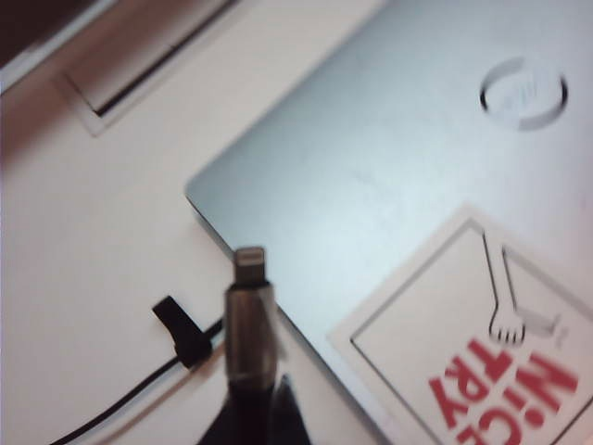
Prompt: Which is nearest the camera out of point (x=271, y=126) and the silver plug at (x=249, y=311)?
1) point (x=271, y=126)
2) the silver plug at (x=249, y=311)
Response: 2

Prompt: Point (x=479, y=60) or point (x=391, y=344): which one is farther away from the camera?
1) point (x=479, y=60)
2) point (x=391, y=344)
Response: 1

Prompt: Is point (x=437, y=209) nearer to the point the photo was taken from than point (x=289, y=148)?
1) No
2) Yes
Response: 2

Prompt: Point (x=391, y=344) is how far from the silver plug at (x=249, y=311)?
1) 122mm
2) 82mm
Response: 1

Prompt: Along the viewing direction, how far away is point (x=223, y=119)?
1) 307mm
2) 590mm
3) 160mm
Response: 1

